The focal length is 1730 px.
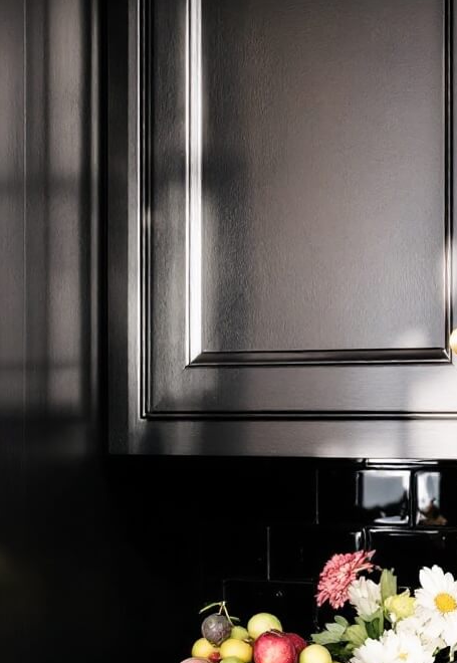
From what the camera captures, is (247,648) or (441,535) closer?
(247,648)

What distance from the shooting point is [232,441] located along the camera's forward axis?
231 centimetres

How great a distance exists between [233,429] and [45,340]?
0.28 meters

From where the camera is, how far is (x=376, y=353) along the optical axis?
2.19 meters

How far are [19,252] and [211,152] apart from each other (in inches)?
11.4

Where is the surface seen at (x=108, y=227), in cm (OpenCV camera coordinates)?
(-17, -14, 243)

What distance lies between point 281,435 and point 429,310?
26 centimetres

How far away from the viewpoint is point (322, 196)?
2240mm

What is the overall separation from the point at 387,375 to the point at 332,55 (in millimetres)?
415

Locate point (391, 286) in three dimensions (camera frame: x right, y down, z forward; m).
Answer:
(0.20, -0.05, 2.19)

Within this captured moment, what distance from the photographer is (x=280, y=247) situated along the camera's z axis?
227 cm

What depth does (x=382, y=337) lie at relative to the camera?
2.19 metres

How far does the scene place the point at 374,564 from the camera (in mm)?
2584

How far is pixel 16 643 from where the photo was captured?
2242mm

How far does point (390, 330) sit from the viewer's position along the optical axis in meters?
2.18

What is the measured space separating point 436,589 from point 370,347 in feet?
1.20

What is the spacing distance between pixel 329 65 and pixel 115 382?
0.52 metres

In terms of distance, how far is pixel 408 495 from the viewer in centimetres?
255

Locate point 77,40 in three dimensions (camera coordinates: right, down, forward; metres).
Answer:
(-0.21, -0.40, 2.41)
